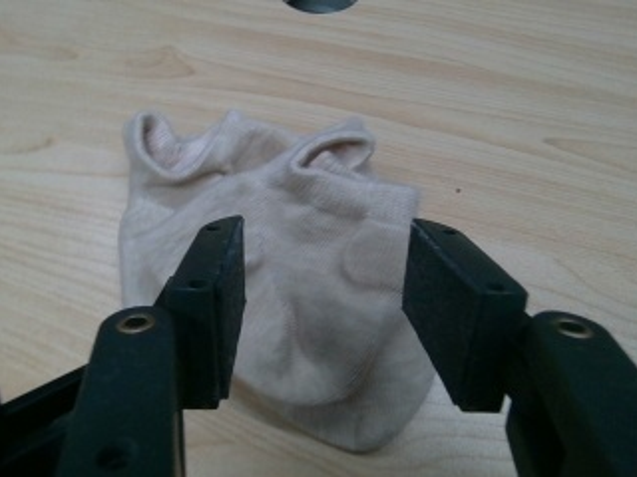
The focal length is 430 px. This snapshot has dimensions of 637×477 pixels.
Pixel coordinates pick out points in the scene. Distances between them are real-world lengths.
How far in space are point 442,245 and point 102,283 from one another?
0.13m

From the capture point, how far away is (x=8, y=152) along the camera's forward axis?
189 millimetres

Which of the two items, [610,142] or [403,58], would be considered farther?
[403,58]

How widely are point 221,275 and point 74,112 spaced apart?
173mm

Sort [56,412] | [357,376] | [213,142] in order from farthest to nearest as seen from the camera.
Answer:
[213,142] > [357,376] > [56,412]

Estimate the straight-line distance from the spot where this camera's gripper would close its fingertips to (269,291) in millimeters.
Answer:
28

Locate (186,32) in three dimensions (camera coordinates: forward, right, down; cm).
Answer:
(23.3, -7.3, -11.4)

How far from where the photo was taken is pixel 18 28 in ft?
0.76

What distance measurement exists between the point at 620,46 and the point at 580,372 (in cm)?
24.1

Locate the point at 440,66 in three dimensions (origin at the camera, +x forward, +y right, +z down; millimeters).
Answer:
(223, 62, -87)

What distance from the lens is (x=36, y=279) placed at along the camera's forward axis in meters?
0.16

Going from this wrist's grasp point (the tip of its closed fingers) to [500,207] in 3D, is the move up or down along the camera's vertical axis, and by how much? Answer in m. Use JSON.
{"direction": "up", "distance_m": 0.021}

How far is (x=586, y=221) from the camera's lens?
0.18m

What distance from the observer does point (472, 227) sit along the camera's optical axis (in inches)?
6.94

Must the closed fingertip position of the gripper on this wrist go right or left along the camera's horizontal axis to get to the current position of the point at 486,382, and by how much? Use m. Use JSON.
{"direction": "right", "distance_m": 0.029}

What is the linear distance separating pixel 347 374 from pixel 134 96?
0.558 ft

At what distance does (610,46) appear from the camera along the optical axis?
0.767 feet

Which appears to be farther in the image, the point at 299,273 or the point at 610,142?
the point at 610,142

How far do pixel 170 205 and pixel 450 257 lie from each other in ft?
0.36

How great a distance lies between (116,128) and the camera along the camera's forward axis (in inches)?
7.77

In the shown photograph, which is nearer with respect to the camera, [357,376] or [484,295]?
[484,295]

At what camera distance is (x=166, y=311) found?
7.1cm

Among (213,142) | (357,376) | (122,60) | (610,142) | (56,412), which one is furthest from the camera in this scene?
(122,60)

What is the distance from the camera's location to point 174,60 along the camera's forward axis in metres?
0.22

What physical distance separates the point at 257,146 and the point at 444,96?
0.10 m

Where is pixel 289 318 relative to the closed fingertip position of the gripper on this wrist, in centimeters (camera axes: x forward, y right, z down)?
(1.8, -1.0, 1.6)

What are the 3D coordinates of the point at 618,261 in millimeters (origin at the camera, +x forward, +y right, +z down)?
(171, 113, 9)
